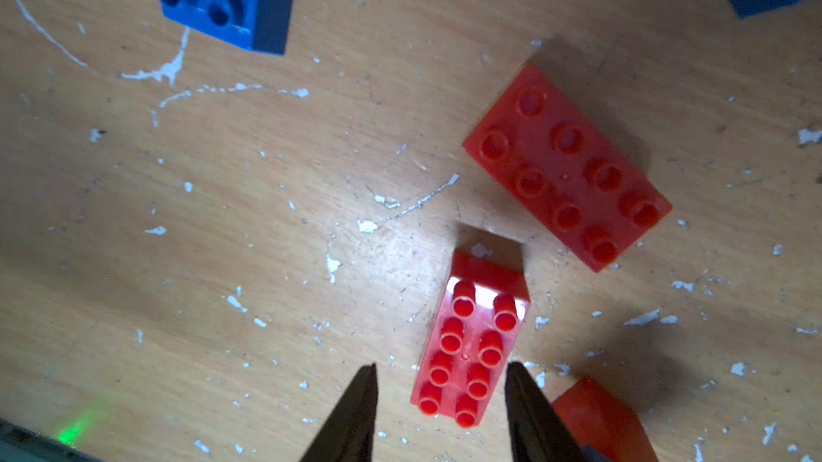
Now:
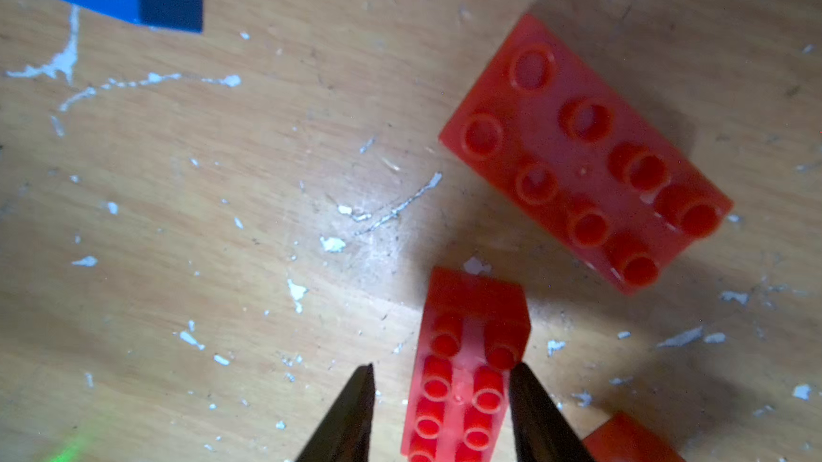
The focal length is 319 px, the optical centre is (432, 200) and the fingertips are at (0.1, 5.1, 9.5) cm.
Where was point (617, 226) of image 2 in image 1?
[588, 216]
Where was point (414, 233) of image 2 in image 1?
[433, 220]
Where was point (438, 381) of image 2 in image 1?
[453, 337]
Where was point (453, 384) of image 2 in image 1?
[464, 343]
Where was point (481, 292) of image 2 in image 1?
[486, 273]
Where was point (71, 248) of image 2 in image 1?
[146, 218]
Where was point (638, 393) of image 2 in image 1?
[608, 365]
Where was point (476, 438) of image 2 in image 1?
[476, 389]
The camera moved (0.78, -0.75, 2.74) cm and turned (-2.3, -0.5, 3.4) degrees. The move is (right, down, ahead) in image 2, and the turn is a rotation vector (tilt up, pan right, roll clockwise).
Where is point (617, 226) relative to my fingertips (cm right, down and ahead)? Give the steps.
Same point in image 1: (588, 216)
Lens distortion: small
With the camera's turn undone = (588, 216) rotated by (2.3, 0.5, -3.4) degrees = (592, 194)
Shift in y = 194 - 226 = -32 px
Pixels from centre = 194 - 200 = -6 px
Depth = (focal length * move down - pixels from centre * move ahead) / shift = (319 * (-0.75) - (-6) * 2.74) / (-32) = (-239.25 - (-16.44)) / (-32) = -222.81 / (-32) = 7.0 cm
Right of the camera = (x - centre x) * depth / focal length = (617 - 432) * 7.0 / 319 = 4.1 cm
Down from the camera = (y - centre y) * depth / focal length = (226 - 200) * 7.0 / 319 = 0.6 cm
Offset = (right, down, depth) - fingertips = (4.1, 0.6, 7.0) - (0.1, 5.1, 9.5) = (4.0, -4.5, -2.5) cm
Would the fingertips close on that exact spot? no
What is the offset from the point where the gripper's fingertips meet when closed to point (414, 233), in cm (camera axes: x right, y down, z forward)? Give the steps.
Same point in image 1: (433, 220)
Lens distortion: small
With the camera's turn undone = (433, 220) rotated by (2.3, 0.5, -3.4) degrees = (437, 207)
Shift in y = 207 - 233 = -26 px
Pixels from centre = 207 - 200 = 7 px
Depth = (focal length * move down - pixels from centre * move ahead) / shift = (319 * (-0.75) - 7 * 2.74) / (-26) = (-239.25 - 19.18) / (-26) = -258.43 / (-26) = 9.9 cm
Right of the camera = (x - centre x) * depth / focal length = (414 - 432) * 9.9 / 319 = -0.6 cm
Down from the camera = (y - centre y) * depth / focal length = (233 - 200) * 9.9 / 319 = 1.0 cm
Offset = (right, down, depth) - fingertips = (-0.6, 1.0, 9.9) - (0.1, 5.1, 9.5) = (-0.7, -4.1, 0.4) cm
Would the fingertips close on that exact spot? no
